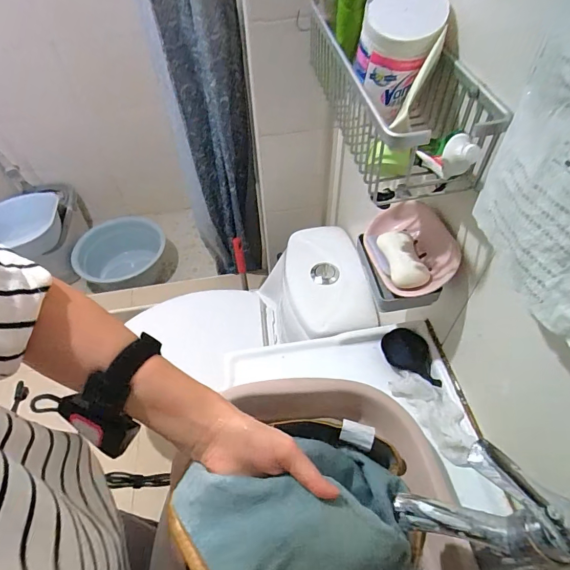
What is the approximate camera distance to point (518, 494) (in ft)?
1.020

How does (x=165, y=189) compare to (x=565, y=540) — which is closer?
(x=565, y=540)

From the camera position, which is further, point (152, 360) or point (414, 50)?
point (414, 50)

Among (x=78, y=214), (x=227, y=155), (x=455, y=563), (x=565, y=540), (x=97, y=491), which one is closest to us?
(x=565, y=540)

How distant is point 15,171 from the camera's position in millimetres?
1725

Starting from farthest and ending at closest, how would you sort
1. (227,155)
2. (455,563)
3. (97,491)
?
1. (227,155)
2. (455,563)
3. (97,491)

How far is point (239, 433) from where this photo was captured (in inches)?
13.04

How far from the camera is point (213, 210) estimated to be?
1317 mm

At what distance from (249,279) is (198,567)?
1317 millimetres

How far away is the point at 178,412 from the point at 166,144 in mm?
1946

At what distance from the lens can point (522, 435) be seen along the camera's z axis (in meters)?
0.504

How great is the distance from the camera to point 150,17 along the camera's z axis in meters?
0.915

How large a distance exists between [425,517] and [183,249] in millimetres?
1918

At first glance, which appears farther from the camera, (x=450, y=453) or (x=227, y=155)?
(x=227, y=155)

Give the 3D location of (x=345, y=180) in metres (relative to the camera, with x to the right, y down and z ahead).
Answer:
(0.174, -0.302, 1.132)

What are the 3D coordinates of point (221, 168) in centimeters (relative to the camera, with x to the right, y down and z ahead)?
(-18.5, -33.7, 113.3)

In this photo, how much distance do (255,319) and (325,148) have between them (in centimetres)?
54.2

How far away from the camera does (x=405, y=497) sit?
37.4 centimetres

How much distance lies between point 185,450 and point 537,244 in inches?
13.00

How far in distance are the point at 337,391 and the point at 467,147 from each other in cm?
31.5

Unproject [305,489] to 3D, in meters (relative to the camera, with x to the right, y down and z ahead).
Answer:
(0.017, 0.170, 0.323)

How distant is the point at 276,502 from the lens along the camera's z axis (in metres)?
0.316

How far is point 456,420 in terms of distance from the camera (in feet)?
1.705
